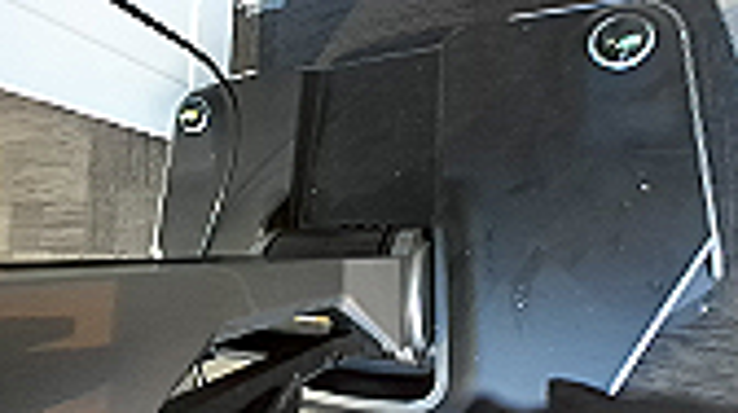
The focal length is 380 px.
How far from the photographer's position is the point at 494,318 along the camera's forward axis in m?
0.39

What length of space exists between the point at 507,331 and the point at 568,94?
0.25 meters

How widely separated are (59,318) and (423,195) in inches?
15.66

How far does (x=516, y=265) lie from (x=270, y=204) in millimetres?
314

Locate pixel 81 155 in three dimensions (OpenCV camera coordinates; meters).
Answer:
(-0.739, -0.144, 1.017)

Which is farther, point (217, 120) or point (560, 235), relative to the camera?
point (217, 120)

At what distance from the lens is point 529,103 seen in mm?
415

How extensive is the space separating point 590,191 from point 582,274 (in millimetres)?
84

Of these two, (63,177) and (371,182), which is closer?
(371,182)

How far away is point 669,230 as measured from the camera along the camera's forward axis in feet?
1.17

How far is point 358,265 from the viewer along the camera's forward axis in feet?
0.88

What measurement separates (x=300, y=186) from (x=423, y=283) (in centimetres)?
23.2

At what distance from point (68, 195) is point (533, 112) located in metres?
1.15

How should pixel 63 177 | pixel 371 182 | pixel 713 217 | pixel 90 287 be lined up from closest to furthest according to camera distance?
pixel 90 287
pixel 713 217
pixel 371 182
pixel 63 177

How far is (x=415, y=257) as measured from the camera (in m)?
0.36

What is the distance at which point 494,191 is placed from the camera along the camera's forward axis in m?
0.42

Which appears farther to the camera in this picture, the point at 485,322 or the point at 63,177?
the point at 63,177

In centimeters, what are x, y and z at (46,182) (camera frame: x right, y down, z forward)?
(-87.5, -7.8, 106.7)

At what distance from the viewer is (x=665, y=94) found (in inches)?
14.40

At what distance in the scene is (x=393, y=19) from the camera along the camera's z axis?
2.228ft

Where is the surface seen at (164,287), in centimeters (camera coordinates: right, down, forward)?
(-7.0, 2.8, 13.7)

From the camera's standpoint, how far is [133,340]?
12.6cm

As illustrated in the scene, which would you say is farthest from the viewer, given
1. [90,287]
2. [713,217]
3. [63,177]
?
[63,177]
